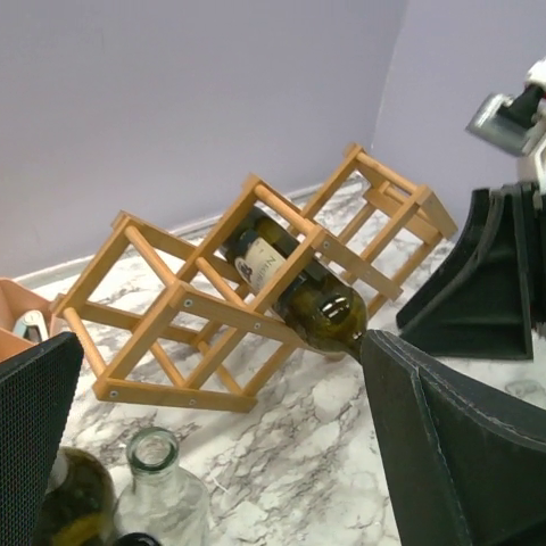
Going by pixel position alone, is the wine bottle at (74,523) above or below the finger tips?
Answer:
Below.
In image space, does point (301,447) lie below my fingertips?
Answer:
Yes.
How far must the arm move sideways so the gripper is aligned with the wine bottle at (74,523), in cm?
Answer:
Left 10.1cm.
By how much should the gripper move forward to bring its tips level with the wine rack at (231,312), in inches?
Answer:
7.3in.
